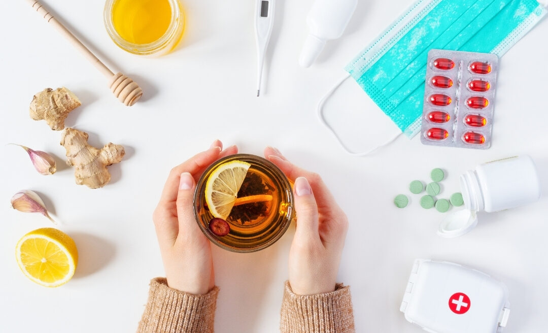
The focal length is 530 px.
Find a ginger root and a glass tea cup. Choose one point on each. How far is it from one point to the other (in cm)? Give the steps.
Ginger root: at (90, 158), depth ≈ 57.2 cm
Glass tea cup: at (250, 206), depth ≈ 47.2 cm
Gap across the image ≈ 18.2 cm
Depth gap = 57.2 − 47.2 = 10.0 cm
Total distance = √(gap across the image² + depth gap²) = √(18.2² + 10.0²) = 20.8 cm
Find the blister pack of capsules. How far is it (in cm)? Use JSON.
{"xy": [459, 99], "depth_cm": 58.9}
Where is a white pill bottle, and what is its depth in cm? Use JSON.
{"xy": [492, 191], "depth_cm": 55.3}
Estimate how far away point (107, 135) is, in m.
0.59
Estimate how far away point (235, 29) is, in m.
0.58
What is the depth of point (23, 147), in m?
0.58
